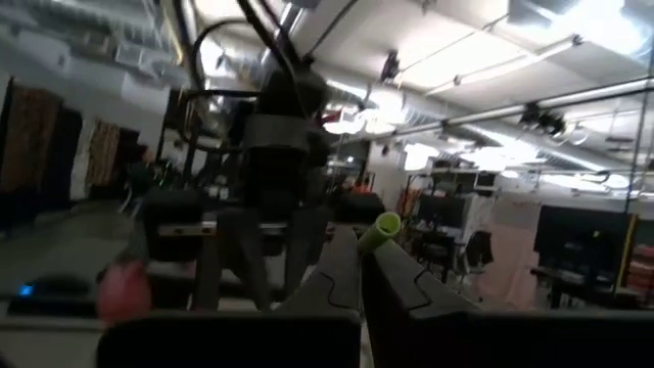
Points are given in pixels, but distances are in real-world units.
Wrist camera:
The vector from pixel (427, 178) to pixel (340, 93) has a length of 6.9 feet.
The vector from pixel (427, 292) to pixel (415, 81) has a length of 15.5 feet.
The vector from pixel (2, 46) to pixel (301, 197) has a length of 17.9 feet.
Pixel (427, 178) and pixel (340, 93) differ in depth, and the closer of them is pixel (340, 93).
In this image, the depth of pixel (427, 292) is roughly 0.2 feet.
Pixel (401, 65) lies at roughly 13.5 feet from the camera.
